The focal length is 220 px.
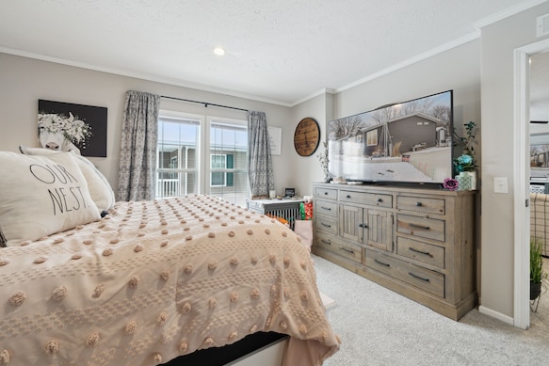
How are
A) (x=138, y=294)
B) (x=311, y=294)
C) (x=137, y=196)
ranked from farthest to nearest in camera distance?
1. (x=137, y=196)
2. (x=311, y=294)
3. (x=138, y=294)

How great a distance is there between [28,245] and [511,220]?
3082mm

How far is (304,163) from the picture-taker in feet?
14.1

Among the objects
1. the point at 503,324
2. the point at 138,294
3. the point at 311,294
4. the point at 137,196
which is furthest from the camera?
the point at 137,196

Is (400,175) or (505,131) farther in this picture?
(400,175)

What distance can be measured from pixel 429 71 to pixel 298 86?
5.71 feet

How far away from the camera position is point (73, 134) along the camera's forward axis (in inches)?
110

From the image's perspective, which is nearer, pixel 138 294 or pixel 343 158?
pixel 138 294

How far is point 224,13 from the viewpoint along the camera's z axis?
198 centimetres

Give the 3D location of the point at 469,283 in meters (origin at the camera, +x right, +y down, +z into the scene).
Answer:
(1.81, 0.94, 2.12)

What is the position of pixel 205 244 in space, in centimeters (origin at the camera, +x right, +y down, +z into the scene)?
(-29, 25, 93)

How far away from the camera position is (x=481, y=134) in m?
2.10

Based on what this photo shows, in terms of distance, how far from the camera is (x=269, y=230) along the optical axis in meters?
1.10

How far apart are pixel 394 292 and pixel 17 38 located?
15.7ft

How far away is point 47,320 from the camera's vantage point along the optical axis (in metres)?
0.62

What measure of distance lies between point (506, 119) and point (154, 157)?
395cm

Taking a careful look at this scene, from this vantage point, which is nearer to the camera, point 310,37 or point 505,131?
point 505,131

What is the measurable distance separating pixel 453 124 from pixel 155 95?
12.2 ft

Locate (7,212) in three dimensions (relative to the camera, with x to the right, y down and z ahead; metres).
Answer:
(-1.06, 0.12, 0.87)

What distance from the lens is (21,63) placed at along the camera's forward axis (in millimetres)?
2574

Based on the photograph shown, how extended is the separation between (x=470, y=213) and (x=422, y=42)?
1838 millimetres

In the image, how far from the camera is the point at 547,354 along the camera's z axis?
1.56 metres

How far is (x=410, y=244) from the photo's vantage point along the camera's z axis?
2.28 meters
